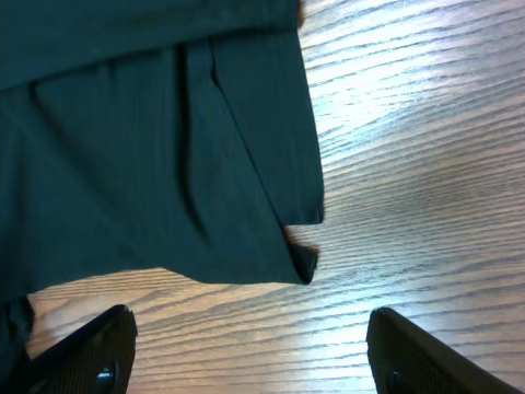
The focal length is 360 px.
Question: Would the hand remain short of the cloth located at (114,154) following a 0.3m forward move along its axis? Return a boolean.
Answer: false

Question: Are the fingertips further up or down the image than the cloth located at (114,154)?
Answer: down

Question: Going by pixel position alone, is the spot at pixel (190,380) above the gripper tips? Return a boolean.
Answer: false

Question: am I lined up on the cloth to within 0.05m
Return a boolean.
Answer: false

